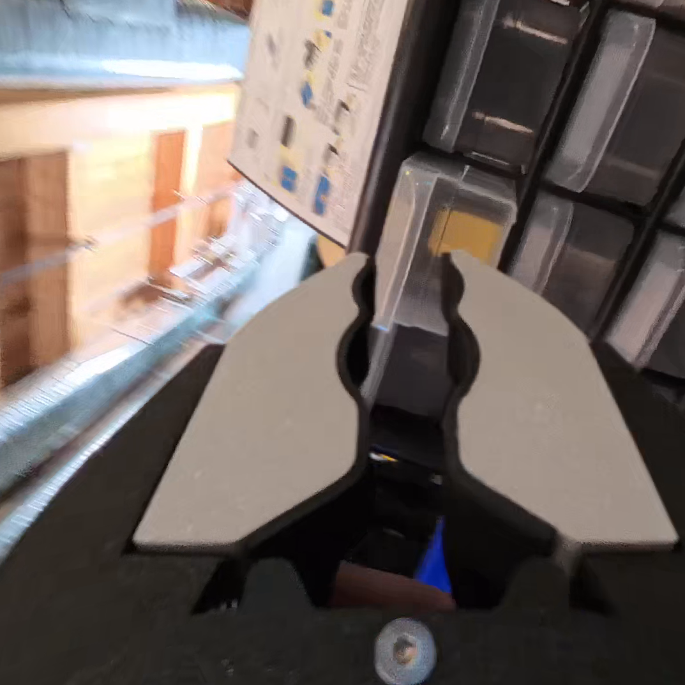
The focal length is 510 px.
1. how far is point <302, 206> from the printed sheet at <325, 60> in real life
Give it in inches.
5.7
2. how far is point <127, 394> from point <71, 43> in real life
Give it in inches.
119.7
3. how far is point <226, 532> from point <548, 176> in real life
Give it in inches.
6.1
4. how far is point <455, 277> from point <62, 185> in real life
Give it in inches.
149.4
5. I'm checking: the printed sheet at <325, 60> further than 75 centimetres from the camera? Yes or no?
No.
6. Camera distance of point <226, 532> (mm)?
69
